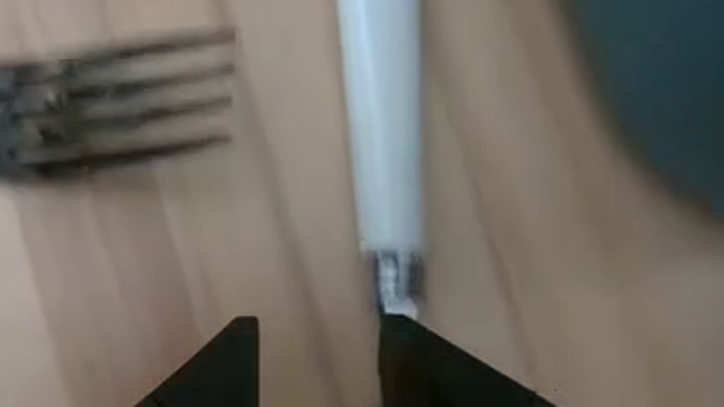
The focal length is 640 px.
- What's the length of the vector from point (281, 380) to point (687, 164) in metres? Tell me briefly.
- distance from point (281, 380) to point (687, 164) is roughly 0.092 m
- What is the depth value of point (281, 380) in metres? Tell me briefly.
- The camera sees point (281, 380) at a depth of 0.124 m.
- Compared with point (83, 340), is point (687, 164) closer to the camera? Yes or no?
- no
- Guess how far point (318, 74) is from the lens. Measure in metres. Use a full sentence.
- The estimated depth of point (318, 74) from the camera is 0.136 m.
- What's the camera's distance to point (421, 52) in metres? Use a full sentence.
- The distance between the camera and point (421, 52) comes out to 0.134 m.
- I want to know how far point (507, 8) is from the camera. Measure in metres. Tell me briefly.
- The image puts point (507, 8) at a depth of 0.146 m.
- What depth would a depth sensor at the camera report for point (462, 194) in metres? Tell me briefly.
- The range from the camera to point (462, 194) is 0.138 m.
